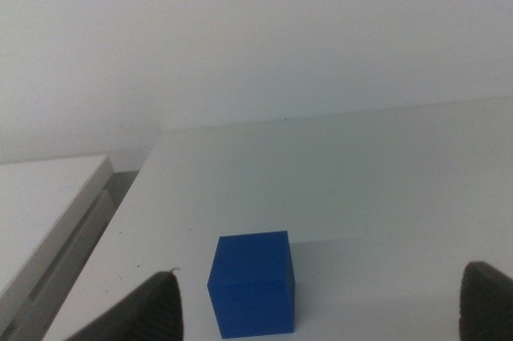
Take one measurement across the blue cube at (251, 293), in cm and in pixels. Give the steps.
Real span ≈ 6.8 cm
Opposite edges: (246, 235), (256, 335)
Span in pixels = √((256 − 246)² + (335 − 235)²) = 100 px
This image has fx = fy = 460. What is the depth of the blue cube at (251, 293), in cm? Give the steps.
Depth = focal length × real span ÷ span in pixels = 460 × 6.8 ÷ 100 = 31.3 cm
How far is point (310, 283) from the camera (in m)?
0.354
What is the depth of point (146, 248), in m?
0.415
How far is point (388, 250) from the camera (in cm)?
37.8
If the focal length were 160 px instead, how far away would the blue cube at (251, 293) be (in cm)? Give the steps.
Depth = focal length × real span ÷ span in pixels = 160 × 6.8 ÷ 100 = 10.9 cm
